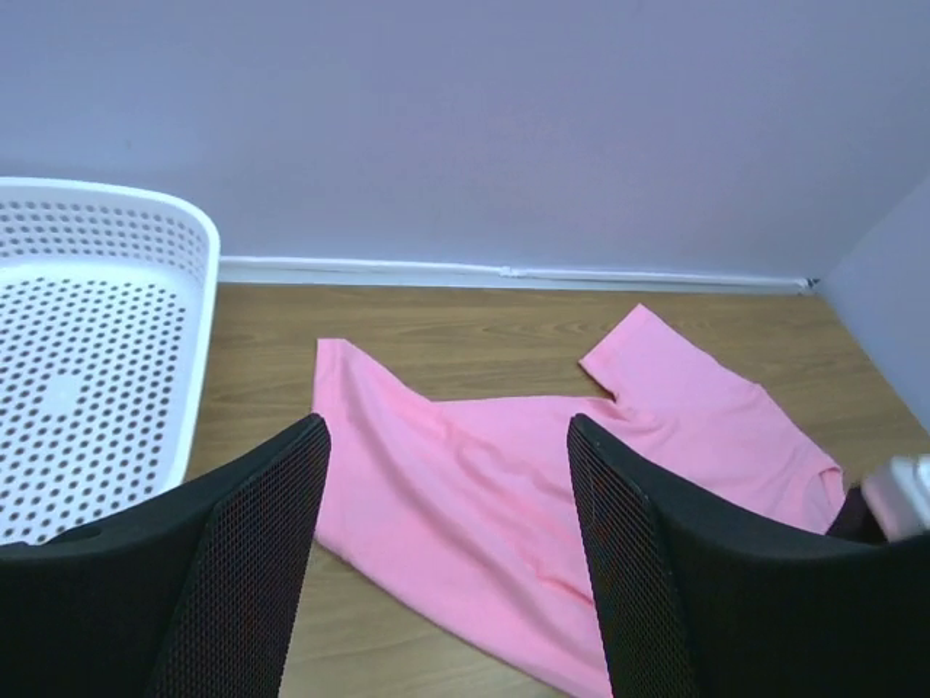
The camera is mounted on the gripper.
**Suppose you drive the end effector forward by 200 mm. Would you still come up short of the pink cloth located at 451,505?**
No.

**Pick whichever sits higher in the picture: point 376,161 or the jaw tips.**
Point 376,161.

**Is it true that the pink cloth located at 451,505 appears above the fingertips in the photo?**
No.

